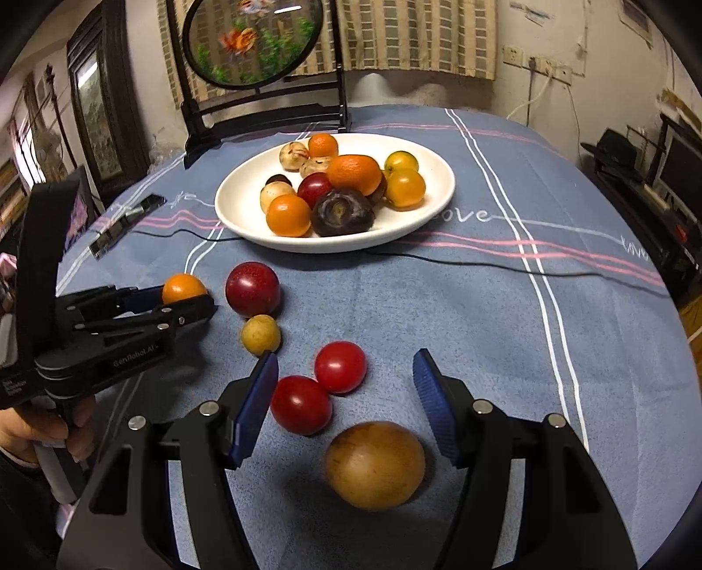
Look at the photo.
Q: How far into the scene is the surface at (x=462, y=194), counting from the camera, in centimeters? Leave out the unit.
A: 26.2
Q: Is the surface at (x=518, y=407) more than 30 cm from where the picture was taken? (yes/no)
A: No.
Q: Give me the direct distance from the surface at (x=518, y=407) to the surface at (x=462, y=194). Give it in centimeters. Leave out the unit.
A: 22.1
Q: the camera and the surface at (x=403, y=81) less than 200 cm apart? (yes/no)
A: Yes.
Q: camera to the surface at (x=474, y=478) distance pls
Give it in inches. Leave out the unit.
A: 1.8
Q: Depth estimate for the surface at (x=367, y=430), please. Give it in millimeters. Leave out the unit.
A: 106
